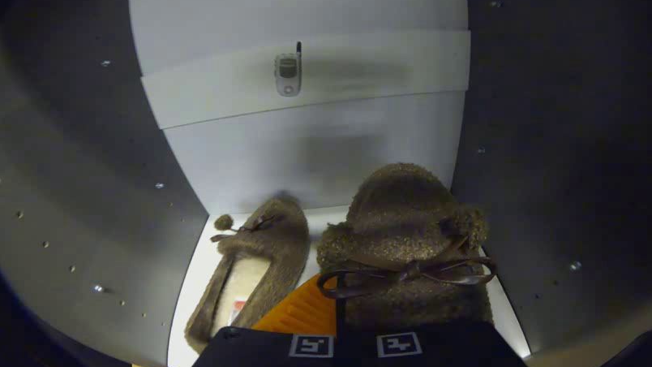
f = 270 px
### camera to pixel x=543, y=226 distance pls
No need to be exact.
About 14 cm.

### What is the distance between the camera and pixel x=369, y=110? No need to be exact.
About 25 cm.

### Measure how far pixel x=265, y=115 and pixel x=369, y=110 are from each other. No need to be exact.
About 11 cm.

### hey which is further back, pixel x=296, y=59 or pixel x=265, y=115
Pixel x=265, y=115.

